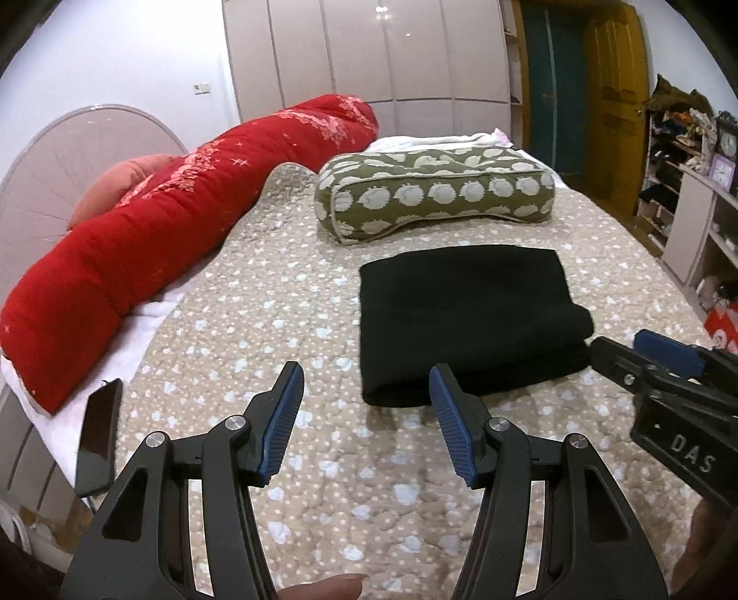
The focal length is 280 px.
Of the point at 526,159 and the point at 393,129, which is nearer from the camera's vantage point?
the point at 526,159

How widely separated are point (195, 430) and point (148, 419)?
0.069m

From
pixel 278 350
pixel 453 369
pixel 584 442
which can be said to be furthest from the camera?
pixel 278 350

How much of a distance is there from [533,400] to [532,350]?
51 millimetres

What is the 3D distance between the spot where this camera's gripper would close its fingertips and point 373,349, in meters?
0.071

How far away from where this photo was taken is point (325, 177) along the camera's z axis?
423 millimetres

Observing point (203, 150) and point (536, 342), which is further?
point (203, 150)

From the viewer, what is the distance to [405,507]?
150mm

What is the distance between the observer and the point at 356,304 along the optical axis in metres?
0.319

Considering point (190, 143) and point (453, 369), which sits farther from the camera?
point (190, 143)

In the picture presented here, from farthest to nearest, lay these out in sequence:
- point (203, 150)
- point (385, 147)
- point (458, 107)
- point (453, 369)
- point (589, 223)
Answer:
point (458, 107) → point (385, 147) → point (203, 150) → point (589, 223) → point (453, 369)

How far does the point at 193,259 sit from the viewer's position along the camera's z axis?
0.442 m

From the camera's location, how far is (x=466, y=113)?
1.623 m

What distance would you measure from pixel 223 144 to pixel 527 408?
0.698 meters

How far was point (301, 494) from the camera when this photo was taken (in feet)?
0.532

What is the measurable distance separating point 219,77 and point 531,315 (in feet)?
8.280

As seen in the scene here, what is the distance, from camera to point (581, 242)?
0.357m

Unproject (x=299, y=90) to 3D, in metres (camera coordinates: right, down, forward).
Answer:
(-0.506, -1.608, 1.689)

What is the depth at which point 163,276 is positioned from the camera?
0.390 m

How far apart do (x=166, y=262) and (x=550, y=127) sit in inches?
134.35

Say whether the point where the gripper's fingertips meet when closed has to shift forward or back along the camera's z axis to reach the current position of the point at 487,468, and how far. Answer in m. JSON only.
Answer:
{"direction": "back", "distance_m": 0.069}

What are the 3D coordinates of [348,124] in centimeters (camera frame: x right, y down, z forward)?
(-6.6, -66.5, 91.8)

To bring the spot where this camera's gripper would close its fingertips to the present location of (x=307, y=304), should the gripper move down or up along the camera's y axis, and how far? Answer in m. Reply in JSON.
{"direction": "up", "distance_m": 0.032}

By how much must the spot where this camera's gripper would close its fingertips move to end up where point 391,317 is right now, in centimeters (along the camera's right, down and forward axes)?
(2.1, -2.3, 9.0)

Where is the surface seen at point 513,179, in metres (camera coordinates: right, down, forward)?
(0.233, -0.192, 0.375)

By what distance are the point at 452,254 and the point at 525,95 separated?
2.818 m

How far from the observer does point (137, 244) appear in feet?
1.066
